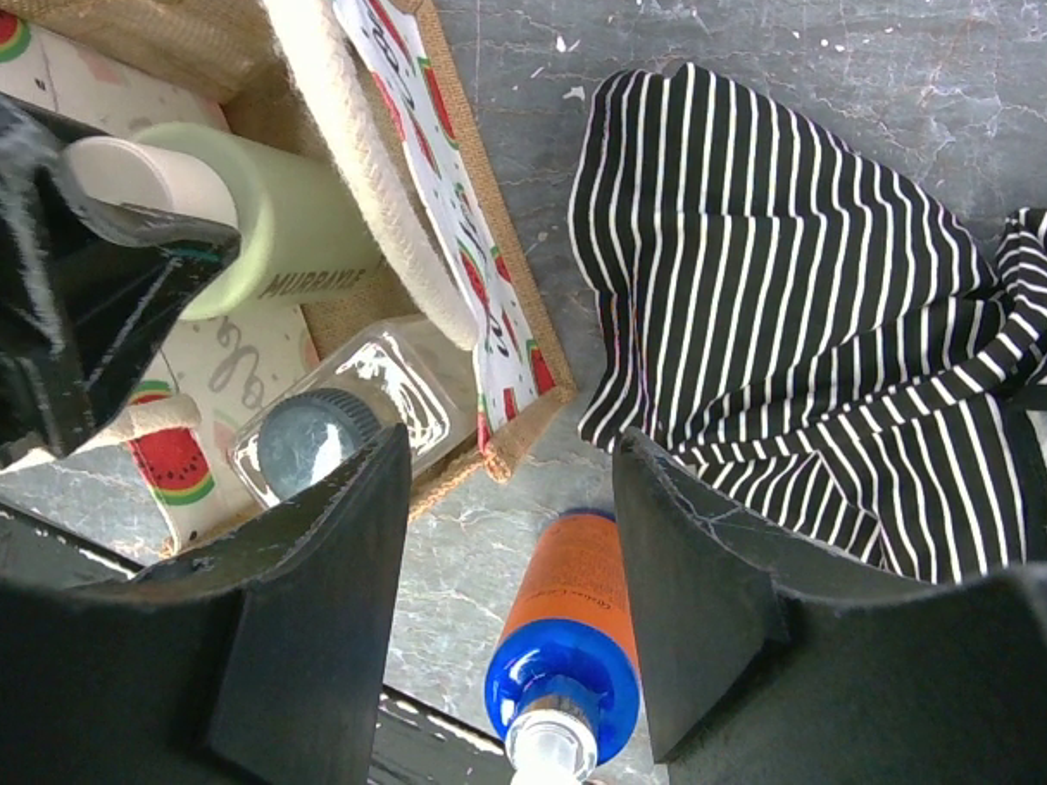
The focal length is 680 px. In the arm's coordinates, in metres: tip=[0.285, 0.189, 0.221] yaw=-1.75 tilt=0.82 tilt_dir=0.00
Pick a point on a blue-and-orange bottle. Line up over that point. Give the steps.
Blue-and-orange bottle: pixel (561, 673)
Where the gripper would land: (584, 372)
Gap right in the image ≈ 0.004 m
Gap up in the image ≈ -0.095 m
Image right, in the arm's axes = (cos(yaw), sin(yaw)) = (cos(-1.75), sin(-1.75)) = (-0.178, -0.984)
Image up, in the arm's axes = (-sin(yaw), cos(yaw)) = (0.984, -0.178)
Move = gap right × image right + gap up × image up = 0.004 × (-0.178, -0.984) + (-0.095) × (0.984, -0.178) = (-0.094, 0.013) m
Target = tip + move = (0.285, 0.189) + (-0.094, 0.013) = (0.191, 0.202) m
Length of the move = √((-0.094)² + 0.013²) = 0.095 m
Lined up before the move (within 0.02 m)? 0.095 ≥ 0.02, so no
